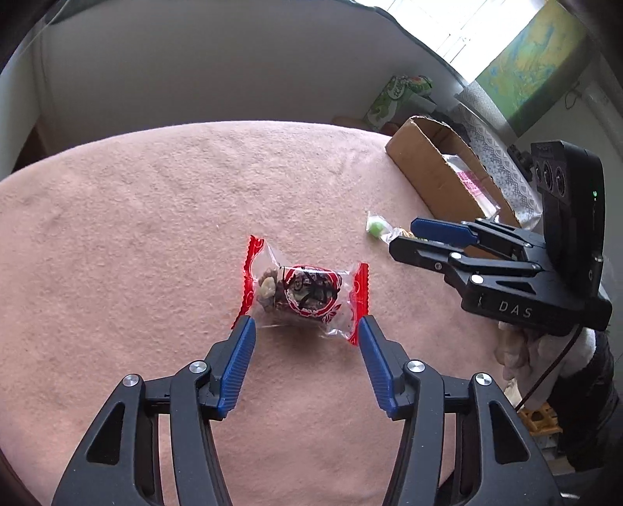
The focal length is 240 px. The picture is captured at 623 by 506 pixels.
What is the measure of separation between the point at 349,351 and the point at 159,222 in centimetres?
15.5

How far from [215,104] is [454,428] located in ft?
2.662

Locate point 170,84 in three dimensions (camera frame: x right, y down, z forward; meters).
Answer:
(-0.339, -0.434, 0.405)

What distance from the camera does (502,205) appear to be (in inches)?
11.72

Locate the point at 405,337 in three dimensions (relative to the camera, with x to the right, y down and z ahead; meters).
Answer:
(0.080, 0.064, 0.175)

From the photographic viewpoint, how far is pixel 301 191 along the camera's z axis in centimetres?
19.6

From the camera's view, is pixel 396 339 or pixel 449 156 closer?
pixel 396 339

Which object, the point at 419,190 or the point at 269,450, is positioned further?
the point at 419,190

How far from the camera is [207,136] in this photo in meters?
0.183

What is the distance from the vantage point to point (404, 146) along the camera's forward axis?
0.851 feet

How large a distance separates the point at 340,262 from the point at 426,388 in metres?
0.126

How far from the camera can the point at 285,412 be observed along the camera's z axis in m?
0.120

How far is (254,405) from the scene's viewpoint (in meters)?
0.116

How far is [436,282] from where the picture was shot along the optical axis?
22.0cm

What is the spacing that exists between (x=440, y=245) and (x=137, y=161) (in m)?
0.236

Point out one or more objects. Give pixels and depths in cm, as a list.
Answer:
- green carton (397, 97): 67.8 cm
- pink cloth (156, 218): 13.8 cm

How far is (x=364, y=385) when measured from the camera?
0.145 meters

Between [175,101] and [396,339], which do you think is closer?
[396,339]
